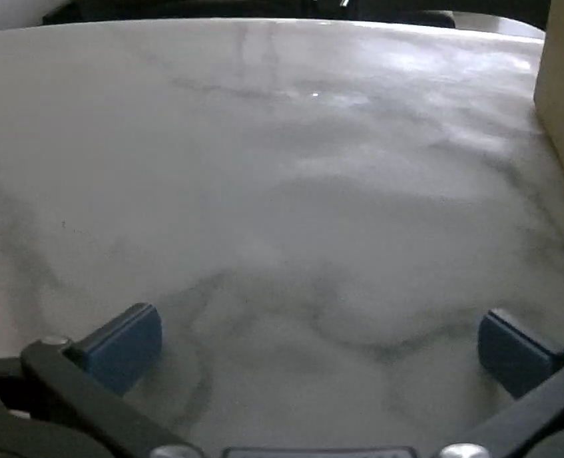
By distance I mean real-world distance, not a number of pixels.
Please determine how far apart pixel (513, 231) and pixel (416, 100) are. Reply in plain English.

My estimate is 11.5 centimeters.

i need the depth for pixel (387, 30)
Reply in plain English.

Around 36.0 centimeters.

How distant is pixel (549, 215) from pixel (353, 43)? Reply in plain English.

Estimated: 20.5 centimeters.

